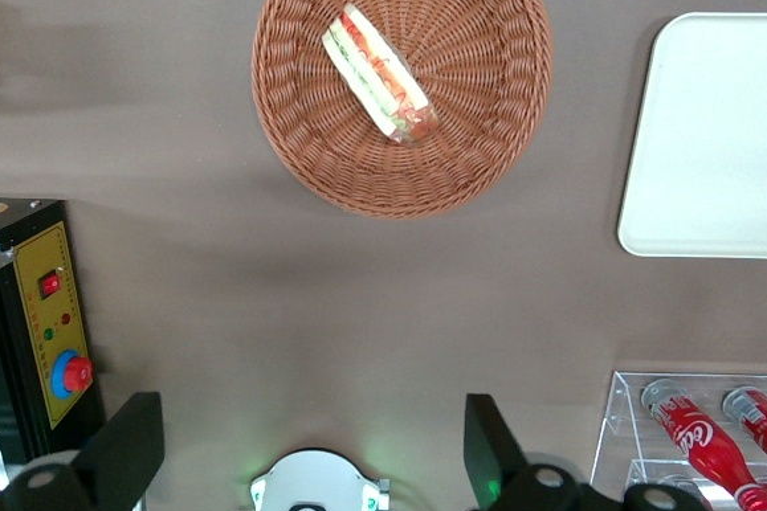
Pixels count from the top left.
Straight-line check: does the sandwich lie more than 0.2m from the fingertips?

yes

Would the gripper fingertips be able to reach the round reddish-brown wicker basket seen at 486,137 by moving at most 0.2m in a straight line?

no

